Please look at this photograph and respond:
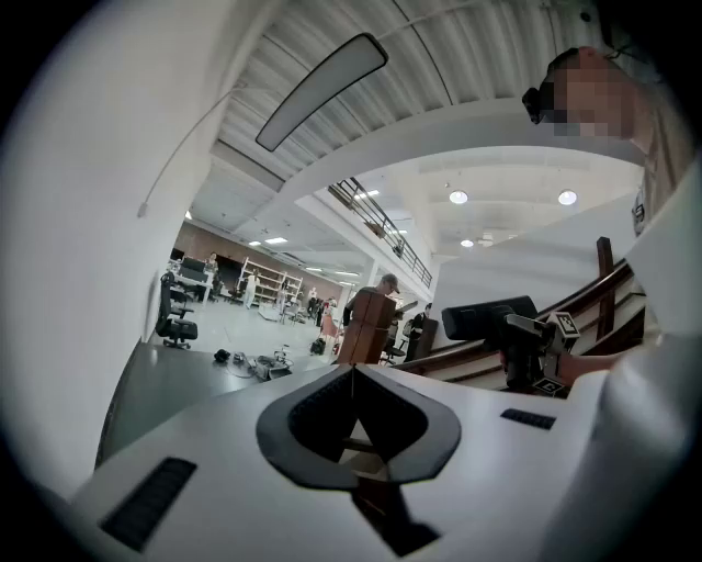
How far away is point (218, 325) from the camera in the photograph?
3126 mm

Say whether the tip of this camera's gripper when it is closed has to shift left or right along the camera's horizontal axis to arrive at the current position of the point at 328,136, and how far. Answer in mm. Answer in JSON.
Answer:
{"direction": "left", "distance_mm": 229}

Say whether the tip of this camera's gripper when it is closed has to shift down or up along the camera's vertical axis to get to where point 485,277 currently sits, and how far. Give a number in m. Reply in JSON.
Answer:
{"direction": "up", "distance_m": 0.116}

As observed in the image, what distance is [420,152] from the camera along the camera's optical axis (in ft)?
3.27

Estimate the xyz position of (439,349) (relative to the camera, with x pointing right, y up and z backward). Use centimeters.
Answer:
(99.5, -75.9, -167.0)

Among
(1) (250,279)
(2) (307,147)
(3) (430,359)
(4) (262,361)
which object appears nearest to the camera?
(3) (430,359)

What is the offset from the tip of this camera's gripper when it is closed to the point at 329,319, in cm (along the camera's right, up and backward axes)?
(-66.1, -108.1, -480.6)

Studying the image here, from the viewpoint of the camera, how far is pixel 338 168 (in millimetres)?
1505

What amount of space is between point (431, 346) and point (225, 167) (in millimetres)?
3762

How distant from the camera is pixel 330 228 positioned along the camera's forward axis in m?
2.96

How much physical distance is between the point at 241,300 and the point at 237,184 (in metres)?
3.92

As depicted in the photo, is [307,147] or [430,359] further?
[307,147]

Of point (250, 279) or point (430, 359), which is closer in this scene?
point (430, 359)

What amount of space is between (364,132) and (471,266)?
184.7cm

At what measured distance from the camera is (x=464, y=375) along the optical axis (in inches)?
57.23

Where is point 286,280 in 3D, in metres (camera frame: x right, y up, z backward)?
(-2.247, 0.075, -5.563)

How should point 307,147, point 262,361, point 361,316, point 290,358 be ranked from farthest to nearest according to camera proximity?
point 290,358 > point 262,361 > point 307,147 > point 361,316

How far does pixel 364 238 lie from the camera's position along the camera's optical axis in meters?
3.54

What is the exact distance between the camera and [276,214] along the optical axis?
10.632 ft

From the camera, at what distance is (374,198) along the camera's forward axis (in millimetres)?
3926

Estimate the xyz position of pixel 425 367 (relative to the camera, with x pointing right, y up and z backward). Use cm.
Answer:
(29.2, -33.5, -58.1)

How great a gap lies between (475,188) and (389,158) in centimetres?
400.5

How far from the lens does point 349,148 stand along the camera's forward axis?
1311 mm

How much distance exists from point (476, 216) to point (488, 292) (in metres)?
4.26

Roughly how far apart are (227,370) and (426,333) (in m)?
2.40

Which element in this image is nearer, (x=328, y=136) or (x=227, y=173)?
(x=328, y=136)

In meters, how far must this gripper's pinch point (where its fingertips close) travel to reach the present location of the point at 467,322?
0.30
